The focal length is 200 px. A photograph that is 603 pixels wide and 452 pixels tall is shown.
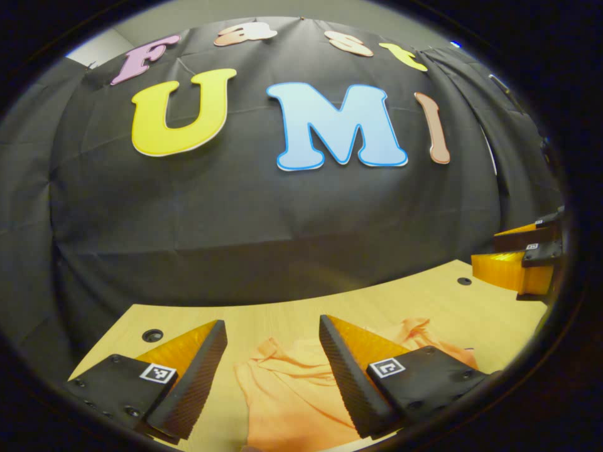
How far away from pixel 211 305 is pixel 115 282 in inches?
14.81

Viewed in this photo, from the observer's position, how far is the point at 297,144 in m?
0.478

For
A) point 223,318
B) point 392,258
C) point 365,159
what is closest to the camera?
point 223,318

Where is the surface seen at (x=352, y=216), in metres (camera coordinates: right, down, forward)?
(0.135, -0.028, 0.523)

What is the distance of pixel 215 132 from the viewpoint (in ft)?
1.501

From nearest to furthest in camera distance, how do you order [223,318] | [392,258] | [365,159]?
[223,318] → [365,159] → [392,258]

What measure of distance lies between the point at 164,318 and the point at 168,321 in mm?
21

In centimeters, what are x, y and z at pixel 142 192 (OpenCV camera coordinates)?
(-44.0, -11.4, 42.9)

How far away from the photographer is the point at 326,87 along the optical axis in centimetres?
48.3

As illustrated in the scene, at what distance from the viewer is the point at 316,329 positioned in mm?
399

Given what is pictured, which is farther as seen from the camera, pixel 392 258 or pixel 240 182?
pixel 392 258

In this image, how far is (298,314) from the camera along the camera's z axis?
1.509 feet

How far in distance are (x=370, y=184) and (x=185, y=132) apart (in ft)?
1.786

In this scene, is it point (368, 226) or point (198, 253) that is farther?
point (368, 226)

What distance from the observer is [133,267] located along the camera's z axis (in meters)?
0.446

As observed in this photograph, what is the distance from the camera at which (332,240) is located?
1.721 feet

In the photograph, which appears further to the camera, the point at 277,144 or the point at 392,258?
the point at 392,258

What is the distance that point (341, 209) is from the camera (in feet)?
1.689

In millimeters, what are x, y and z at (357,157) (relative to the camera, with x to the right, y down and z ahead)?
(158, -210, 505)

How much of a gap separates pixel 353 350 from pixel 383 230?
51.4 centimetres

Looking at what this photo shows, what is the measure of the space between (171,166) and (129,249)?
1.036 feet

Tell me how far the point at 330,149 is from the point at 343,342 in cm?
50.0

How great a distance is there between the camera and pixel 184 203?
1.497 ft
